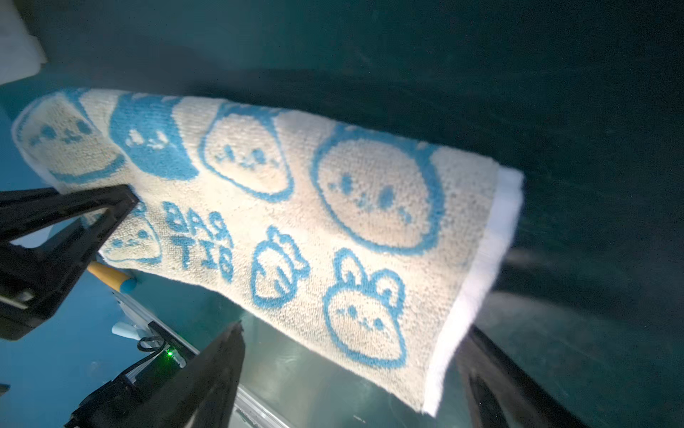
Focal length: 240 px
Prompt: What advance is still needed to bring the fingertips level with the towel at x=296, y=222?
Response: 1.5 inches ahead.

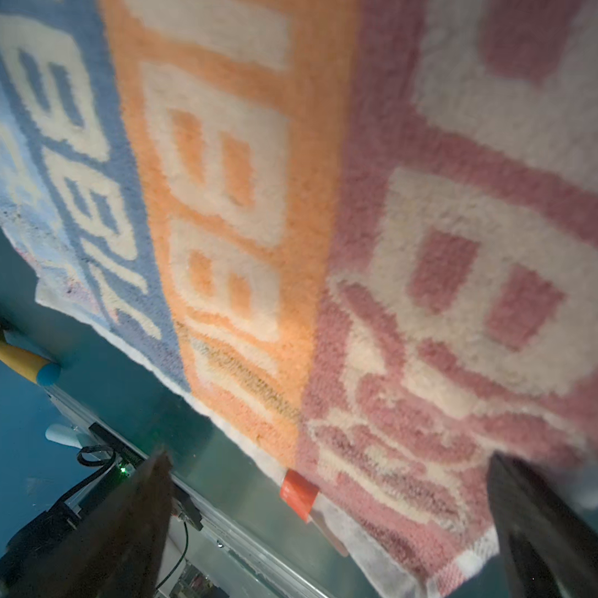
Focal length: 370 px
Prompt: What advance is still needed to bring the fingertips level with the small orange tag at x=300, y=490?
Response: 1.7 inches ahead.

